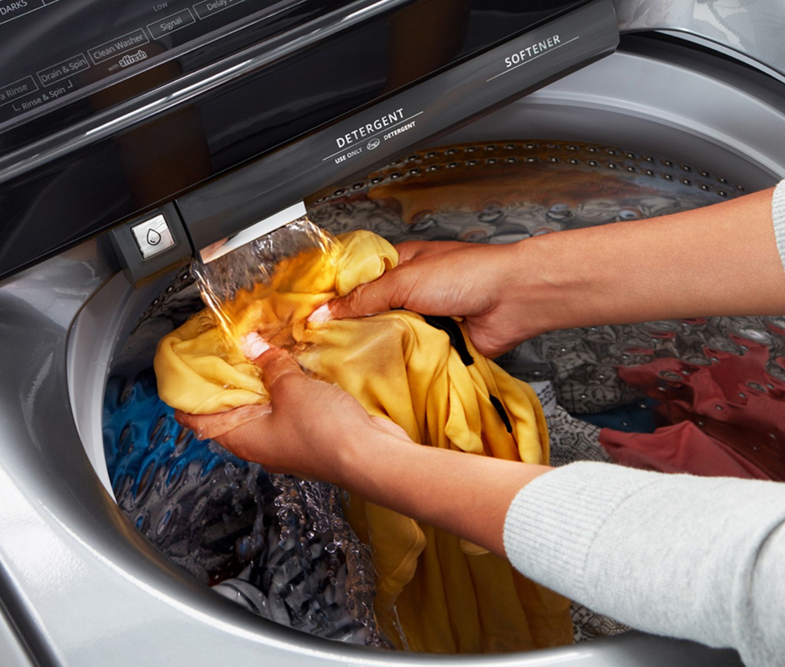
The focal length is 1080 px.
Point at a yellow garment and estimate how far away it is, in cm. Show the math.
Location: (415, 401)
Edges: (274, 279), (541, 646)
Size in the image = √((541 - 274)² + (646 - 279)²) = 454 px
Real size ≈ 32.0 cm
Distance from the camera = focal length × real size / size in the image = 1080 × 32.0 / 454 = 76.1 cm
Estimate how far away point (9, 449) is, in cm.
57.6
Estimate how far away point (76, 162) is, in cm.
59.7
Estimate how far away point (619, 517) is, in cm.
52.4
